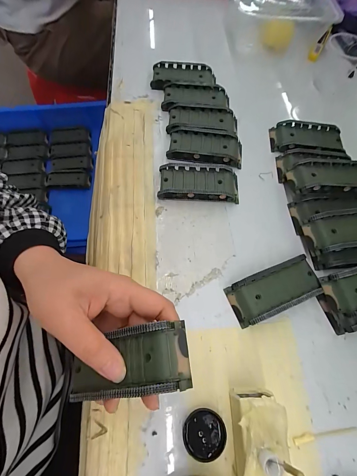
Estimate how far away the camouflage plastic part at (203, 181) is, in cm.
30.6
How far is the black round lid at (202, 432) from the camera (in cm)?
21.2
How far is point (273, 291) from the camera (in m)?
0.250
